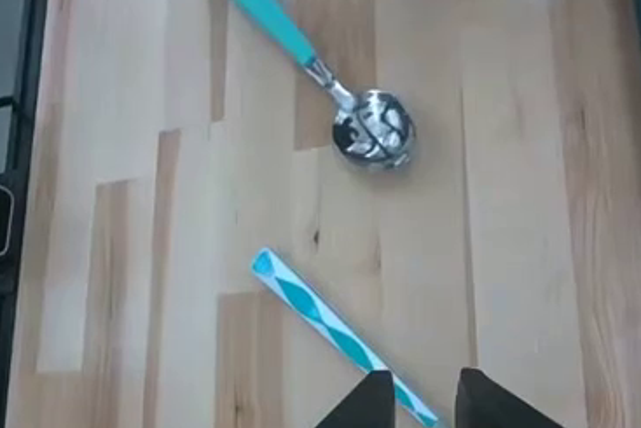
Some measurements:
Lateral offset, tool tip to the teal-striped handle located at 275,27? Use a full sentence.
Relative to the jaws, the side-to-side position of the teal-striped handle located at 275,27 is 2.4 inches left.
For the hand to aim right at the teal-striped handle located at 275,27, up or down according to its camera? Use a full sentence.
Aiming the end effector at the teal-striped handle located at 275,27 requires, in the camera image, a move up.
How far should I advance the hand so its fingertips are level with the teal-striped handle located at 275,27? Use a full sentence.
Moving straight along its axis, the tool tip reaches the level of the teal-striped handle located at 275,27 after 9.4 inches.
